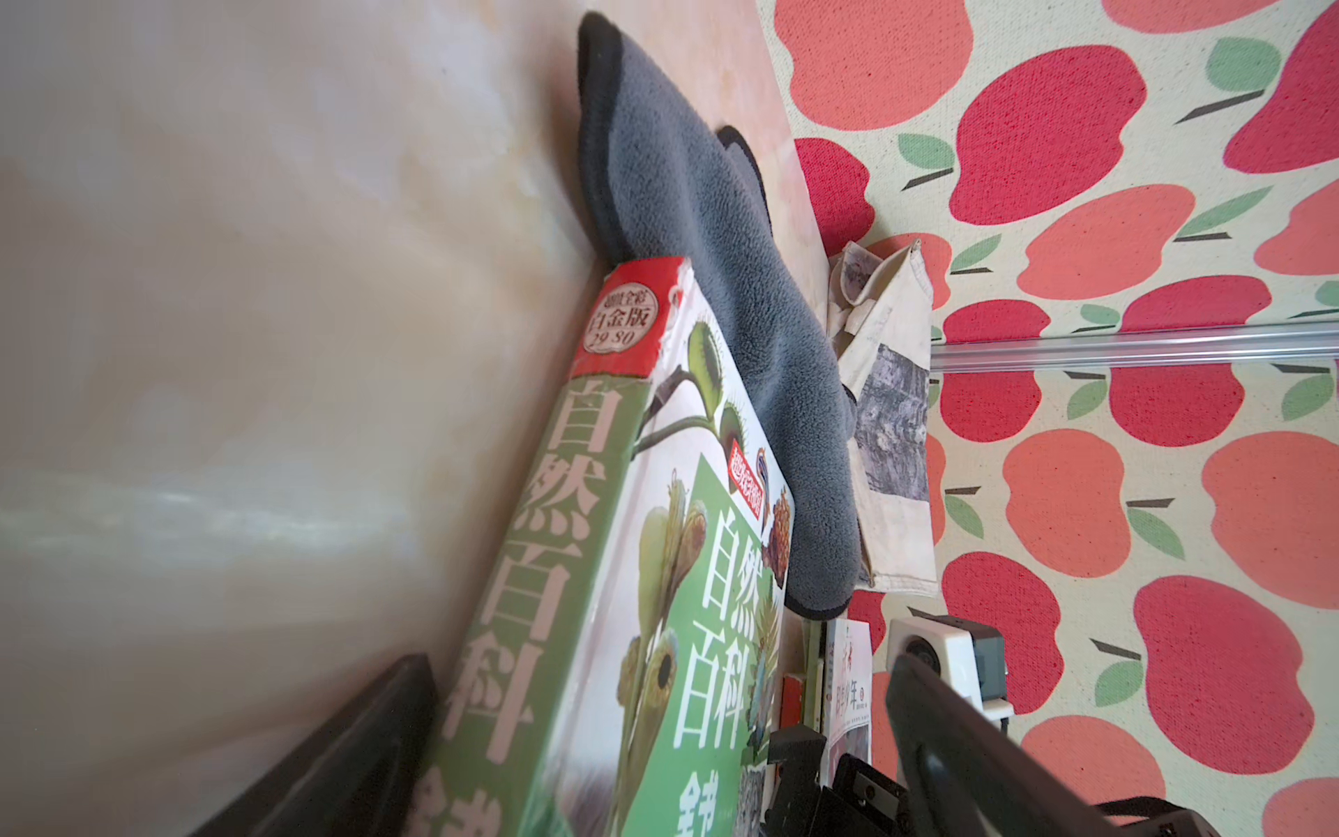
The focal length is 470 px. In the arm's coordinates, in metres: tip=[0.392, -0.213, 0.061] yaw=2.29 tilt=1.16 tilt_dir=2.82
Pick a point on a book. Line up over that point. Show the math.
Book: pixel (607, 716)
Spot straight below the gripper: (619, 663)
Error right in the image ≈ -0.005 m
Error up in the image ≈ -0.009 m
Image right, in the arm's axes = (cos(yaw), sin(yaw)) = (cos(2.29), sin(2.29)) = (-0.659, 0.752)
Image up, in the arm's axes = (-sin(yaw), cos(yaw)) = (-0.752, -0.659)
Move = error right × image right + error up × image up = -0.005 × (-0.659, 0.752) + (-0.009) × (-0.752, -0.659) = (0.010, 0.002) m
New position = tip + move = (0.392, -0.213) + (0.010, 0.002) = (0.402, -0.211) m
Distance to move = √(0.010² + 0.002²) = 0.010 m
Lined up already (within 0.02 m)? 0.010 < 0.02, so yes
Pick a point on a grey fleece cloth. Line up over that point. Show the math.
Grey fleece cloth: pixel (671, 184)
Spot straight below the gripper: (619, 663)
Error right in the image ≈ 0.040 m
Error up in the image ≈ 0.114 m
Image right, in the arm's axes = (cos(yaw), sin(yaw)) = (cos(2.29), sin(2.29)) = (-0.659, 0.752)
Image up, in the arm's axes = (-sin(yaw), cos(yaw)) = (-0.752, -0.659)
Move = error right × image right + error up × image up = 0.040 × (-0.659, 0.752) + 0.114 × (-0.752, -0.659) = (-0.112, -0.045) m
New position = tip + move = (0.392, -0.213) + (-0.112, -0.045) = (0.280, -0.258) m
Distance to move = √((-0.112)² + (-0.045)²) = 0.121 m
Lined up already (within 0.02 m)? 0.121 ≥ 0.02, so no
